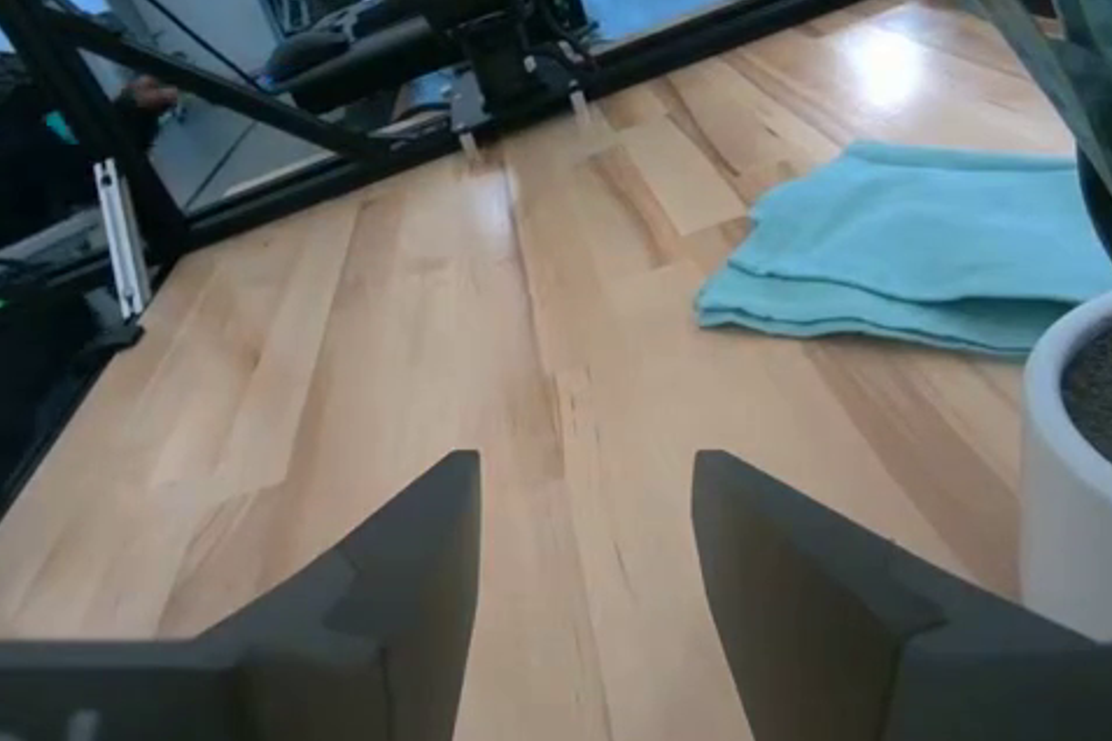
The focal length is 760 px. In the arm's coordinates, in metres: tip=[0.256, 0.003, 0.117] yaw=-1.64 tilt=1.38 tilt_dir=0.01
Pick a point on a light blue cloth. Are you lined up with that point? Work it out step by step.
Light blue cloth: at (922, 245)
Where the gripper would land, going straight down: below the picture
Error right in the picture ≈ 0.130 m
Error up in the picture ≈ 0.224 m
Picture right, in the arm's axes = (cos(yaw), sin(yaw)) = (cos(-1.64), sin(-1.64)) = (-0.069, -0.998)
Picture up, in the arm's axes = (-sin(yaw), cos(yaw)) = (0.998, -0.069)
Move = error right × picture right + error up × picture up = 0.130 × (-0.069, -0.998) + 0.224 × (0.998, -0.069) = (0.215, -0.145) m
New position = tip + move = (0.256, 0.003) + (0.215, -0.145) = (0.471, -0.142) m
Distance to move = √(0.215² + (-0.145)²) = 0.259 m
Lined up (within 0.02 m)? 0.259 ≥ 0.02, so no
